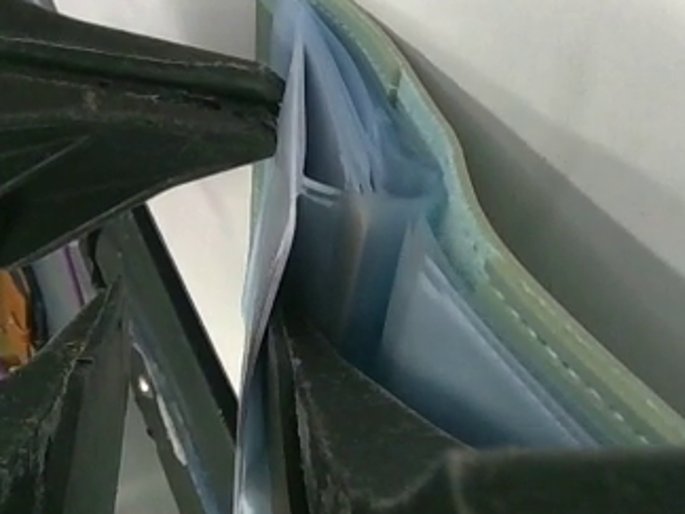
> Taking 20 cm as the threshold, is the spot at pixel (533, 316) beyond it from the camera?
no
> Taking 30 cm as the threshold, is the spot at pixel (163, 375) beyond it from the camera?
yes
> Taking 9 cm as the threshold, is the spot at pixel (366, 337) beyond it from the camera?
yes
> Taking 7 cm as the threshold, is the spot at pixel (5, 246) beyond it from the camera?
yes
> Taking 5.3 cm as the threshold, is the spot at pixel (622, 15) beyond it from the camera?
yes
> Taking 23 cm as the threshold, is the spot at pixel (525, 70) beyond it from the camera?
no
